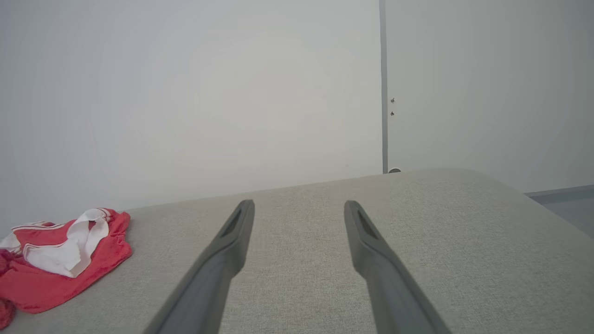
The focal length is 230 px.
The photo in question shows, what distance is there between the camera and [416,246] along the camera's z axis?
11.46 inches

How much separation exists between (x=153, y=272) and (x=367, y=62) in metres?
0.629

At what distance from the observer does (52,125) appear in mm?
667

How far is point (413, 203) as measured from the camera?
37.6 centimetres

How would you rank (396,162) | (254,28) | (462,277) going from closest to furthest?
(462,277)
(254,28)
(396,162)

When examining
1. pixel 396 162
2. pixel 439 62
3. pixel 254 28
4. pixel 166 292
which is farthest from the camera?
pixel 396 162

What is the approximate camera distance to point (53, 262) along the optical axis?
1.130 ft

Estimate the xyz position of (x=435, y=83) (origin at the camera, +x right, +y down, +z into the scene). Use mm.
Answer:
(410, -245, 666)

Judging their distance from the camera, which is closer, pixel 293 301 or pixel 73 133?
pixel 293 301

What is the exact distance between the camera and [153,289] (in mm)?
292

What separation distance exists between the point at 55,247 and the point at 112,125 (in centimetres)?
41.0

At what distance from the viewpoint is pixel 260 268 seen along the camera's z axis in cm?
29.5

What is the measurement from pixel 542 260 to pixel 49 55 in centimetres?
109.6

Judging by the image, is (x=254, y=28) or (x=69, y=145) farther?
(x=69, y=145)

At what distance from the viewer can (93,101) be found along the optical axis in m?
0.638

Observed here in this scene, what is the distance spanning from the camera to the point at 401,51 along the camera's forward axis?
2.068ft

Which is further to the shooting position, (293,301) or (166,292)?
(166,292)

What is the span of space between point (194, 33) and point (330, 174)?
0.529m

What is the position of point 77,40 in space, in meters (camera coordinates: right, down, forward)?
(-0.578, -0.336, 0.576)

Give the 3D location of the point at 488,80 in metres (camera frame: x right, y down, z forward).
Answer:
(0.566, -0.257, 0.656)

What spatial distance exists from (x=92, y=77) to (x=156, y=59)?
0.197m

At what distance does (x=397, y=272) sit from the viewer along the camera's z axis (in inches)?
2.75

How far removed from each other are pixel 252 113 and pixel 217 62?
0.513ft
